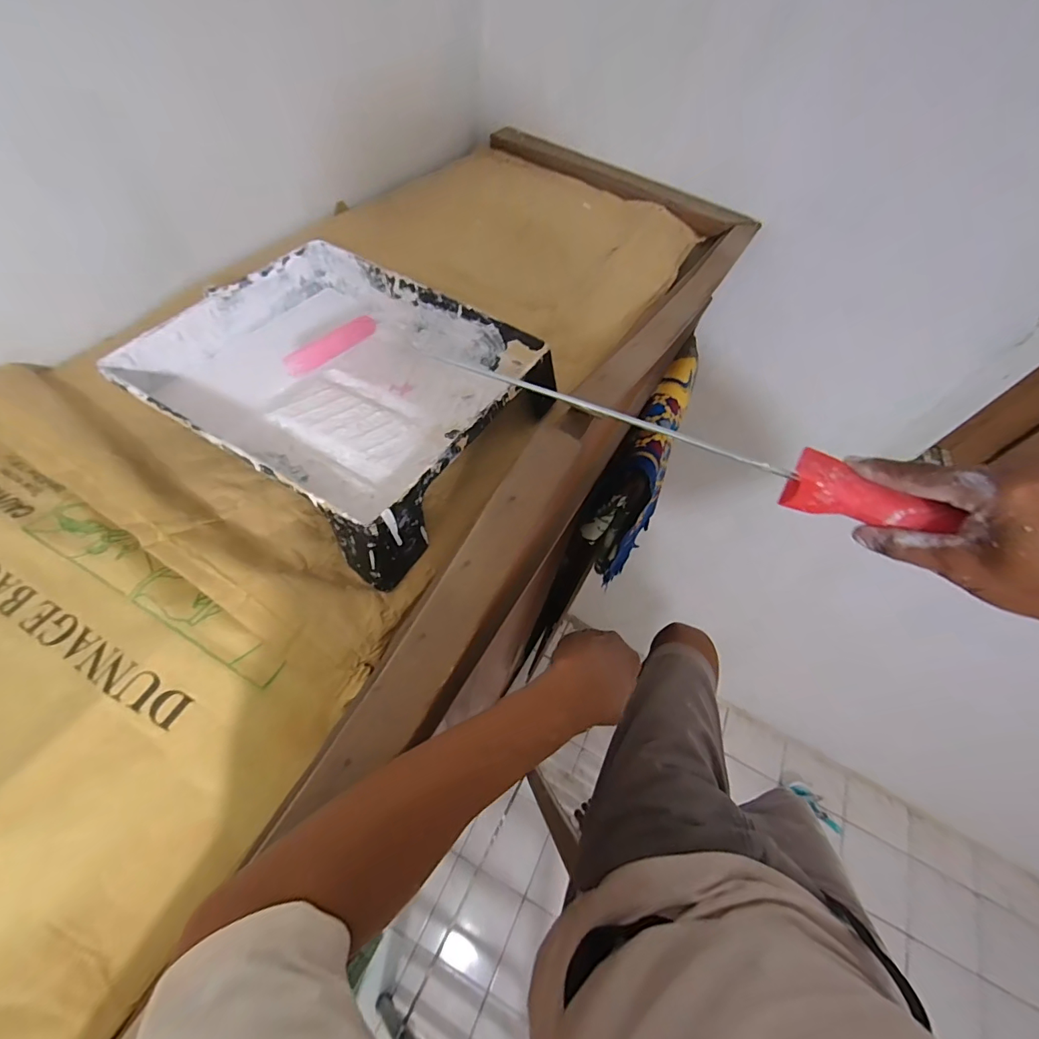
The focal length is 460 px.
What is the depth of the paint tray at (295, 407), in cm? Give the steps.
Edge pixels: (101, 357), (394, 588)
True span ≈ 39.8 cm
Span in pixels = √((394 - 101)² + (588 - 357)²) = 373 px
Depth = focal length × true span / span in pixels = 460 × 39.8 / 373 = 49.1 cm
